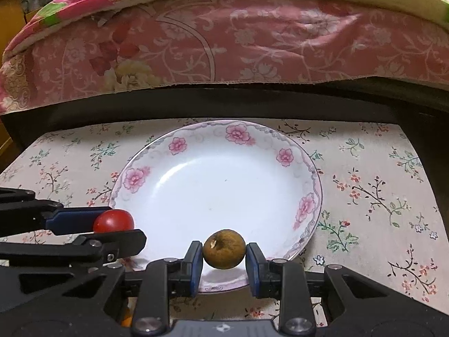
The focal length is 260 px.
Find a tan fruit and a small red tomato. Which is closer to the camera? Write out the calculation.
Tan fruit: at (225, 247), depth ≈ 13.1 cm
Small red tomato: at (114, 220), depth ≈ 16.0 cm
Compare the depths: 13.1 < 16.0
Answer: tan fruit
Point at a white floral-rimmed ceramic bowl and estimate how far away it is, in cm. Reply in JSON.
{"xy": [206, 178], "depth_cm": 24.7}
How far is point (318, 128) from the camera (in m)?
0.283
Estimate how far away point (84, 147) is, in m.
0.318
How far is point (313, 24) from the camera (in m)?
0.219
